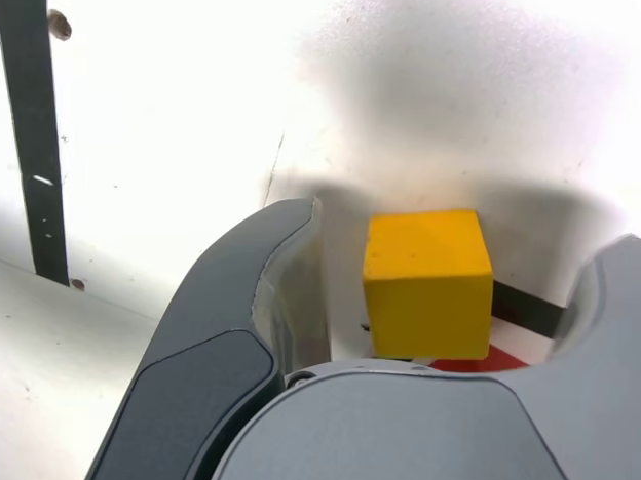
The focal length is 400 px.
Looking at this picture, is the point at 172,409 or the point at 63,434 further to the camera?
the point at 63,434

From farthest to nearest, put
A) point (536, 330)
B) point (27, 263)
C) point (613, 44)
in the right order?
1. point (27, 263)
2. point (536, 330)
3. point (613, 44)

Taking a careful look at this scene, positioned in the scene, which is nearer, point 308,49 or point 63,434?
point 308,49

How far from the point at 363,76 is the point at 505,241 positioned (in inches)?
3.36

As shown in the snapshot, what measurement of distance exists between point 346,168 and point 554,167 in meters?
0.073

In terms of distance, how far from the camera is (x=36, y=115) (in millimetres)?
162

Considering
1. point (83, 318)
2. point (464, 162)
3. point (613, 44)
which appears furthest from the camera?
point (83, 318)

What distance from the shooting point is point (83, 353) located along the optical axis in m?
0.259

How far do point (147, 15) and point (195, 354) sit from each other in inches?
4.71

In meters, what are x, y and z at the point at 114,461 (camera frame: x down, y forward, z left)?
(0.032, 0.058, 0.030)

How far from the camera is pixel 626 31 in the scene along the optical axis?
0.115 m

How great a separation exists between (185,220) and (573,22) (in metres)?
0.159

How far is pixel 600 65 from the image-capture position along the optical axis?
120 mm

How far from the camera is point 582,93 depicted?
12.5 centimetres

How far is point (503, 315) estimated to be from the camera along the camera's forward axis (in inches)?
7.12

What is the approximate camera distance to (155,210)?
0.180m

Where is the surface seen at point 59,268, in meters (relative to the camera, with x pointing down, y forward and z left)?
(0.015, 0.215, 0.142)

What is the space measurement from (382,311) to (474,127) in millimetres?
70

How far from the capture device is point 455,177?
148 millimetres

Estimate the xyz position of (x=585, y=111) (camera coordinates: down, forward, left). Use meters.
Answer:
(-0.041, 0.128, -0.085)

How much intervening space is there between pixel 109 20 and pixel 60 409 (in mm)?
304

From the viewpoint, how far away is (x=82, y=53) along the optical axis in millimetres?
144

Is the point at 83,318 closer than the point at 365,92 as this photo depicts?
No
